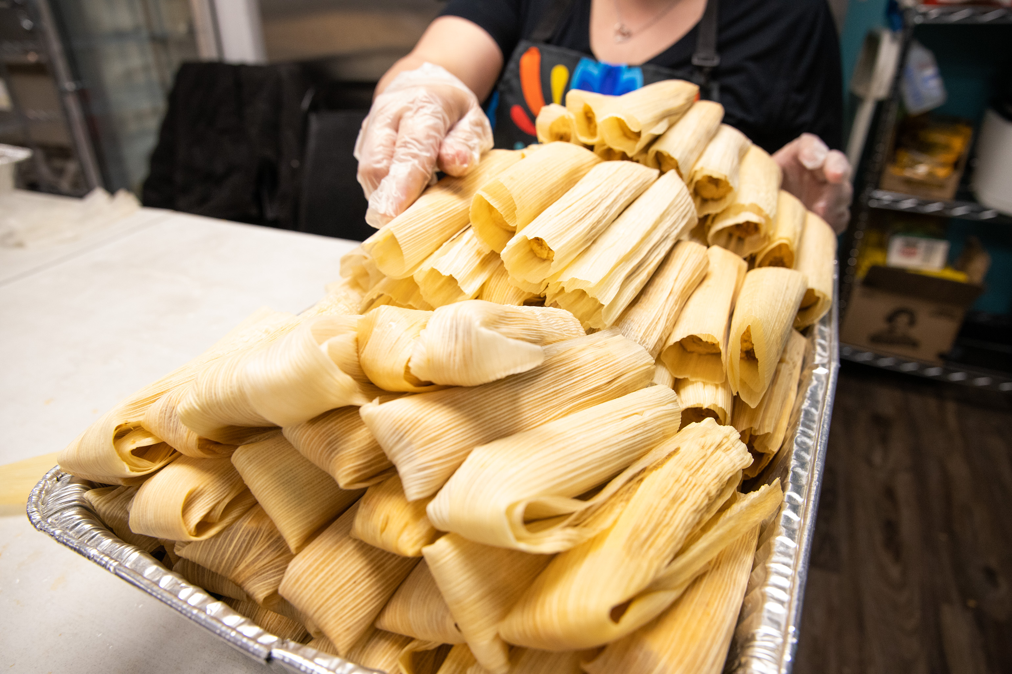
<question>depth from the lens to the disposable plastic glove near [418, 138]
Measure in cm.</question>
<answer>Roughly 54.8 cm from the viewpoint.</answer>
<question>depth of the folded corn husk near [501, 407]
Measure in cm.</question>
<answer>Roughly 37.2 cm from the viewpoint.</answer>
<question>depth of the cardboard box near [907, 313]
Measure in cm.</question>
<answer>Roughly 131.7 cm from the viewpoint.</answer>
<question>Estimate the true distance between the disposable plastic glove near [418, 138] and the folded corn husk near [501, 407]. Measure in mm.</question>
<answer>Somewhere around 271 mm.</answer>
